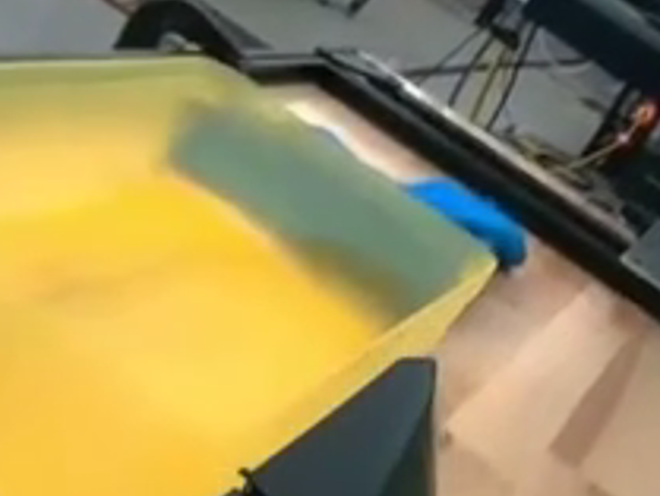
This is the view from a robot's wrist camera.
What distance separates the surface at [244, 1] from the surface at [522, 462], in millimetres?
~3093 millimeters

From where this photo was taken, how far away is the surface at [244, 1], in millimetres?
~3328 millimeters

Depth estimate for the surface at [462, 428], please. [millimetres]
~383 millimeters

